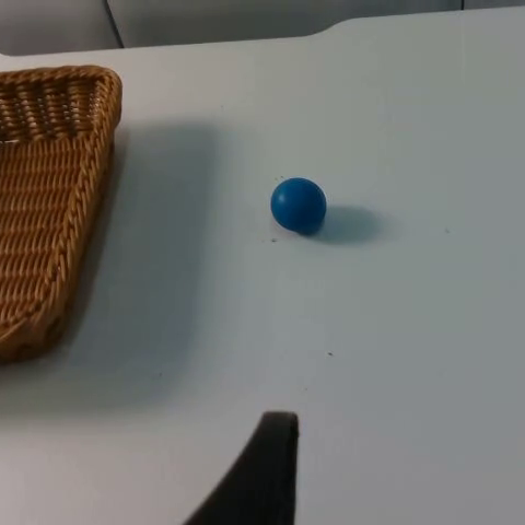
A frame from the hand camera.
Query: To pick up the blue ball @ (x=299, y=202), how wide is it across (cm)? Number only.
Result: 4.2
